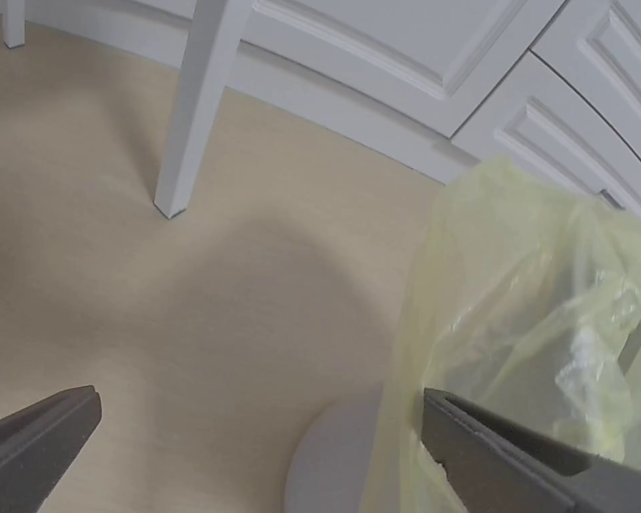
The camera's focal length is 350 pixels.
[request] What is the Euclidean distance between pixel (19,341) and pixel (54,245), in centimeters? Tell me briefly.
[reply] Measured in 3D, the distance from pixel (19,341) to pixel (54,245) is 9.0 centimeters.
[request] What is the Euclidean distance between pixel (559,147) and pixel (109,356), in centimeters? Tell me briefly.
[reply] Measured in 3D, the distance from pixel (559,147) to pixel (109,356) is 68.4 centimeters.
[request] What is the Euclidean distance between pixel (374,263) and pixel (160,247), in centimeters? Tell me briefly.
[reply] Measured in 3D, the distance from pixel (374,263) to pixel (160,247) is 24.8 centimeters.
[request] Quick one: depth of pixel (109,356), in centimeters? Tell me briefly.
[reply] Pixel (109,356) sits 23.2 centimeters from the camera.
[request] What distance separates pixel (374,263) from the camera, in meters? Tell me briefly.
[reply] The camera is separated from pixel (374,263) by 0.427 meters.
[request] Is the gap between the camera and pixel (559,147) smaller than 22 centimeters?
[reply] no
